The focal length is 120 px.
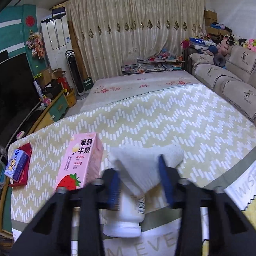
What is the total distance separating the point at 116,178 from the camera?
8.8 cm

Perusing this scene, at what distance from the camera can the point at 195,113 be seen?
240 millimetres

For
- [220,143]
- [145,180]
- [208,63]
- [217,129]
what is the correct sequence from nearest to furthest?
1. [145,180]
2. [220,143]
3. [217,129]
4. [208,63]

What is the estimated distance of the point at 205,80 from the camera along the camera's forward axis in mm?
1395

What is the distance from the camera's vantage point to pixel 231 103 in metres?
0.93

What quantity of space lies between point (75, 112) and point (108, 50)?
4.816 feet

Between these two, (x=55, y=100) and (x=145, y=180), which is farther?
(x=55, y=100)

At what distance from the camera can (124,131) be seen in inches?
9.22

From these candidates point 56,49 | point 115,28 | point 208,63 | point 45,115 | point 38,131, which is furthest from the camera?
point 115,28

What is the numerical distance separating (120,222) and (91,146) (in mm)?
112

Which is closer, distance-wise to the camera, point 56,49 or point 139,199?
point 139,199

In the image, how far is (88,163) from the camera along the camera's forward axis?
0.488ft

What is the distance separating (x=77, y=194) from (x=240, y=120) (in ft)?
1.10

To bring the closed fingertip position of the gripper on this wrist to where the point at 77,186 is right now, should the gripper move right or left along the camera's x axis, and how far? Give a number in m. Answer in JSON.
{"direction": "left", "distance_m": 0.073}

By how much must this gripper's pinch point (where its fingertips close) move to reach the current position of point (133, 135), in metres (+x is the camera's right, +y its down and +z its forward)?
(0.000, -0.024, 0.095)

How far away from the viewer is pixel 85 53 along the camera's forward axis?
6.970 ft

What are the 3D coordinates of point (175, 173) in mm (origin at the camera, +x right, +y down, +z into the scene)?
(35, 35, 82)

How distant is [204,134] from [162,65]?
2.31m

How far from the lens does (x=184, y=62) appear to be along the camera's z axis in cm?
197.9

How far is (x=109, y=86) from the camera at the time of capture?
1864 millimetres

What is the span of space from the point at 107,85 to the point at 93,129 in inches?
72.98

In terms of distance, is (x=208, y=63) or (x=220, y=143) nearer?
(x=220, y=143)

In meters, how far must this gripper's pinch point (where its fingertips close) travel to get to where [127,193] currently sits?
0.04

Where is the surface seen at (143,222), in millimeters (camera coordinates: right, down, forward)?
(16, 115, 112)

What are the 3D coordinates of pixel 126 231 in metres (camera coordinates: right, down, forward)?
(-0.004, 0.089, 0.076)

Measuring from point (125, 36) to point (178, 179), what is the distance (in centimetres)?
274.1

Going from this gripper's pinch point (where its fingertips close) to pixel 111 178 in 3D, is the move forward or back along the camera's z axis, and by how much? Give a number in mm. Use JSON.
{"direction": "back", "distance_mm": 45}
